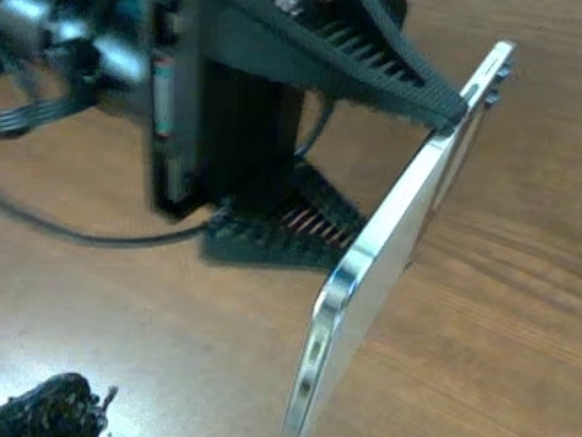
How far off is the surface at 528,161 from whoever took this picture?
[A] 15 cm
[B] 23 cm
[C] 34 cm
[C] 34 cm
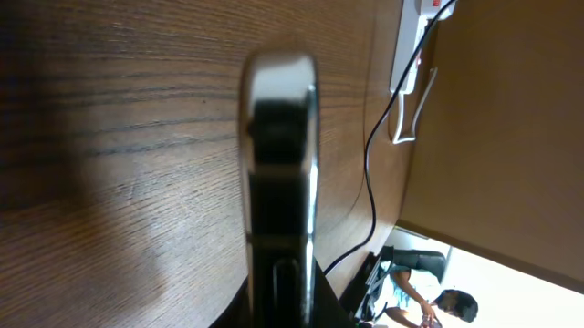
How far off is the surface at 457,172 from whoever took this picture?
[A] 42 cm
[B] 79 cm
[B] 79 cm
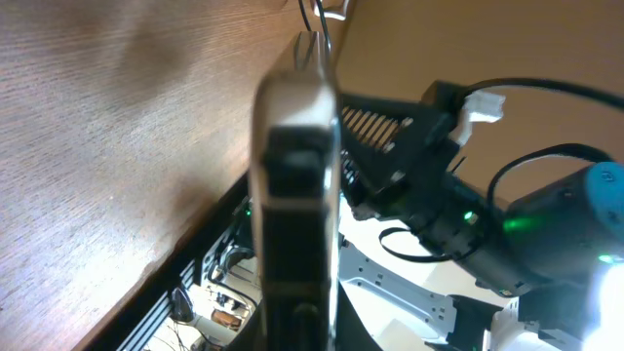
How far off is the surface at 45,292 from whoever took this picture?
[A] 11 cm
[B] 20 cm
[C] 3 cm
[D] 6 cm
[B] 20 cm
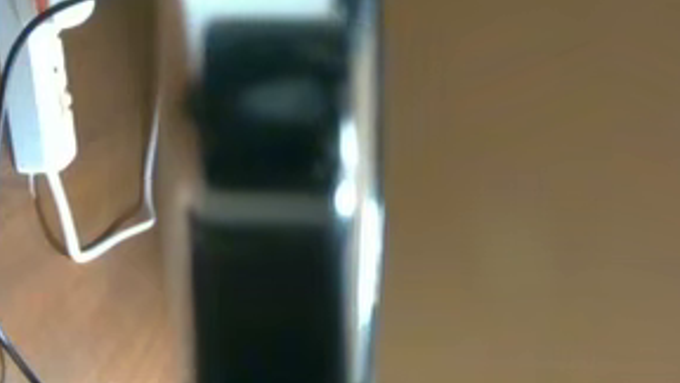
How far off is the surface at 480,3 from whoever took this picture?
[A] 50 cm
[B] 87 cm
[B] 87 cm
